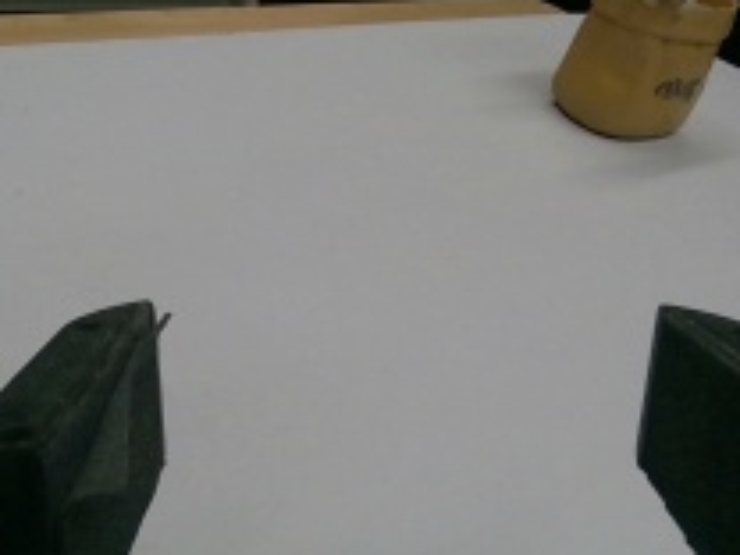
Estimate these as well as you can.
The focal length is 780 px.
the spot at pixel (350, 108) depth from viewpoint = 43 centimeters
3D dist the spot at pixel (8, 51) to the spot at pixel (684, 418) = 41 centimeters
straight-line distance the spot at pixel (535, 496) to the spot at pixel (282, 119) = 25 centimeters
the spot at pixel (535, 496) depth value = 23 centimeters
